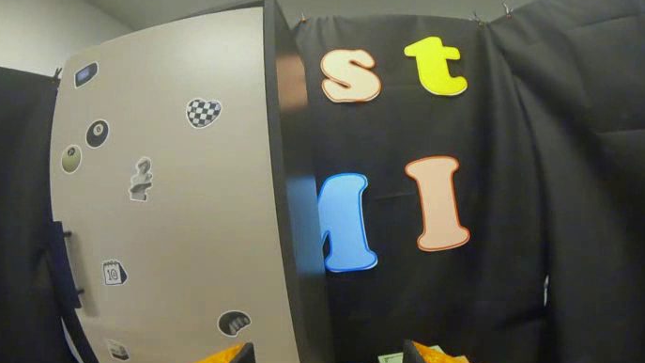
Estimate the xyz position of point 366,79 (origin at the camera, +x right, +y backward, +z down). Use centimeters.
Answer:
(13.0, -85.6, -35.4)

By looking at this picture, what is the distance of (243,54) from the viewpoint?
0.365m

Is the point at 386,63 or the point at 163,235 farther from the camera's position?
the point at 386,63

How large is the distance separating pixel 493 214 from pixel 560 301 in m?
0.404

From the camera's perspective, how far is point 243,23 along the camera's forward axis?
0.368m

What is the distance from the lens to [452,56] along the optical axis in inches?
33.47

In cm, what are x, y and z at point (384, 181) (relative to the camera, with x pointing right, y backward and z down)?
(17.4, -82.9, -0.4)

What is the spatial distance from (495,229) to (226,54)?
0.844 meters

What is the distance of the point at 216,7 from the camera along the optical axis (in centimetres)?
37.2

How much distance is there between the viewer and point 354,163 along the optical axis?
0.828m

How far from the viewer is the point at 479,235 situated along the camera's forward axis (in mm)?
802

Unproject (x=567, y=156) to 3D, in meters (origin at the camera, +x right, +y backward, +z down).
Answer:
(0.737, -0.687, -0.123)

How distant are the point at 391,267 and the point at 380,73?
65.7cm

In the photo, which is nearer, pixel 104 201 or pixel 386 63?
pixel 104 201

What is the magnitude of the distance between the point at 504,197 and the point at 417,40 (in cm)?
62.9

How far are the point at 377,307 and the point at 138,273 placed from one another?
2.245 feet

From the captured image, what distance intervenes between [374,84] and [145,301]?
839mm

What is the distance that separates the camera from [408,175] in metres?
0.833

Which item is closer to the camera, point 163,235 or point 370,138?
point 163,235

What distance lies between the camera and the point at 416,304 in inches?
31.34

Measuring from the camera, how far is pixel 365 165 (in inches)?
32.69
